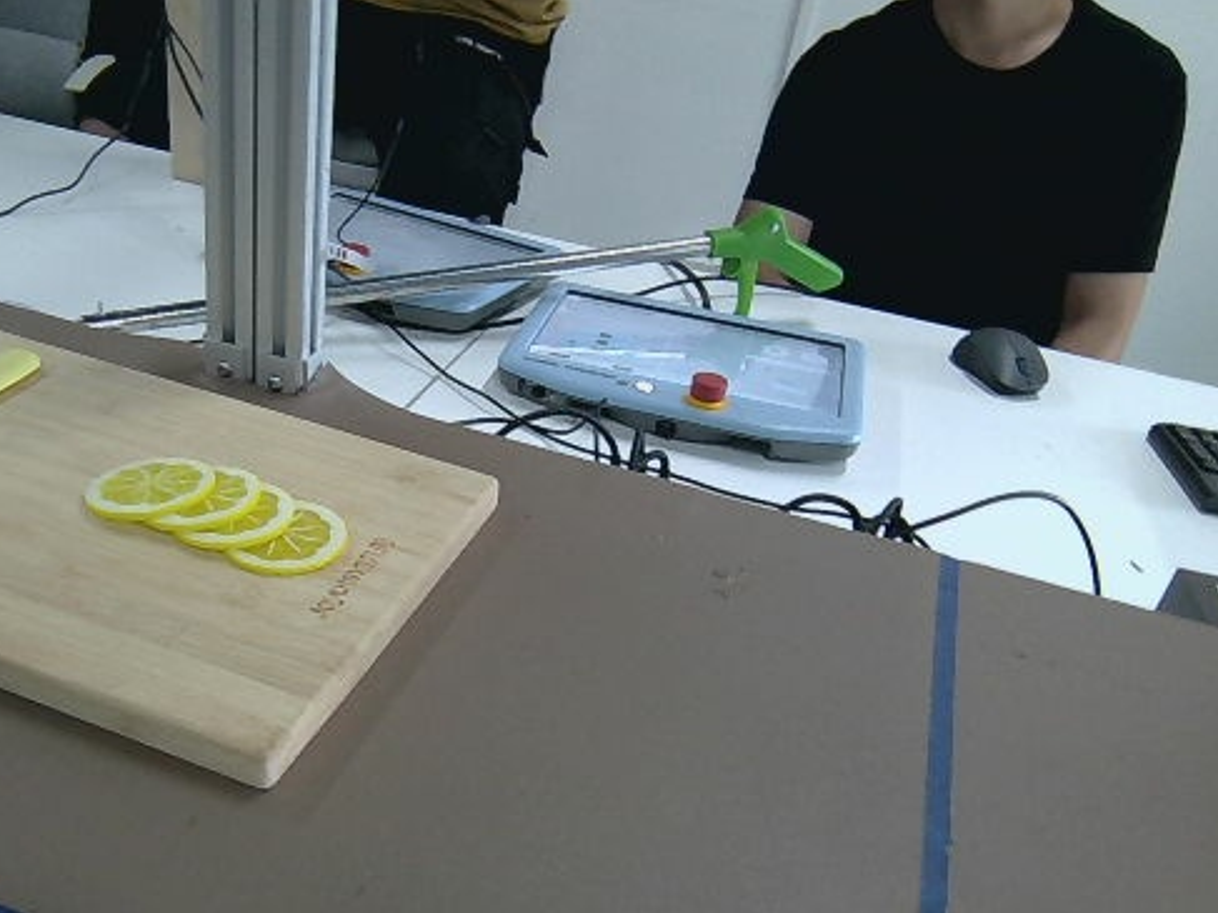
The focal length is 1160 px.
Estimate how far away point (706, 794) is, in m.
0.449
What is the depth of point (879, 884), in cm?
42.1
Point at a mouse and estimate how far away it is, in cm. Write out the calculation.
Pixel: (999, 358)
Endpoints: (966, 333), (1042, 387)
Size in the image = √((1042 - 966)² + (387 - 333)²) = 93 px
True size ≈ 9.1 cm
Depth = focal length · true size / size in the image = 1160 · 9.1 / 93 = 113.5 cm
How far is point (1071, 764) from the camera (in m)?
0.489
